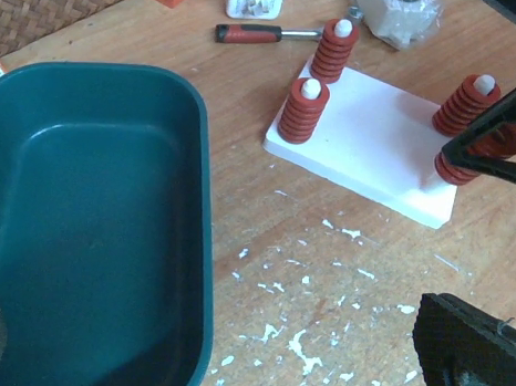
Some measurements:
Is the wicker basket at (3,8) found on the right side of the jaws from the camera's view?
Nope
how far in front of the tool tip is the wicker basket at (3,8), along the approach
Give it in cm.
Estimated 31.7 cm.
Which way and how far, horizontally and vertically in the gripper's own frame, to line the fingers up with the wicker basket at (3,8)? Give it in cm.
You'd move 17.7 cm left and 3.3 cm up.
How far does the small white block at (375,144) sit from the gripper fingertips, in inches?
About 12.4 in.
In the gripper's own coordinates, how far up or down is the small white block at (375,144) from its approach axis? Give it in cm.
The gripper should go 7.3 cm down.
